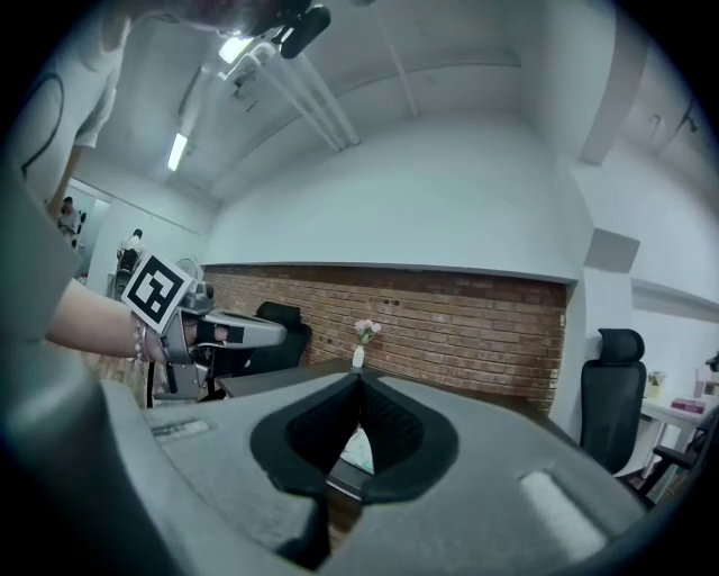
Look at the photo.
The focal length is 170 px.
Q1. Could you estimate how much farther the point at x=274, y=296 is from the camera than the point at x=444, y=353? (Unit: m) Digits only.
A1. 0.783

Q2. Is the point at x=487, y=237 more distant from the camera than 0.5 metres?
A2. yep

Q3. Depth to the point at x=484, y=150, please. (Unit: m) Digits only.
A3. 0.905

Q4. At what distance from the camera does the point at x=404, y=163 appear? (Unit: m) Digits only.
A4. 1.190

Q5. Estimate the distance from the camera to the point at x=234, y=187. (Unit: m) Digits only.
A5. 2.896

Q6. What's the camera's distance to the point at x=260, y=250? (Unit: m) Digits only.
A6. 1.799

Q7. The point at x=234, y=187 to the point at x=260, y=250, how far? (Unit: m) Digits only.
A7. 2.634

